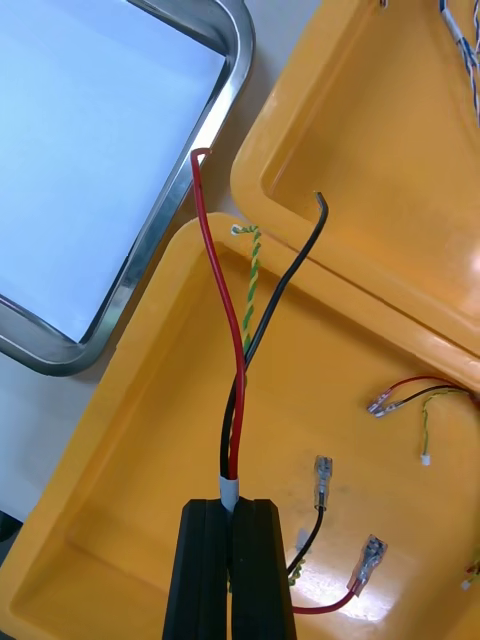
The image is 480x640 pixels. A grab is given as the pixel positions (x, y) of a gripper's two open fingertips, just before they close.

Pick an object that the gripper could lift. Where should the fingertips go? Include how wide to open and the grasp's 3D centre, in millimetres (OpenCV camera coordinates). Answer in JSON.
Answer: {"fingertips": [[391, 356], [425, 417]], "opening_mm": 51, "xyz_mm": [123, 47, 272]}

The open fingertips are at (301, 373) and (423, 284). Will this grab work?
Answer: No

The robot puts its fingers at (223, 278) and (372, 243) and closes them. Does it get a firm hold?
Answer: No

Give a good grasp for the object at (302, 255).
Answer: [[277, 240], [318, 273]]

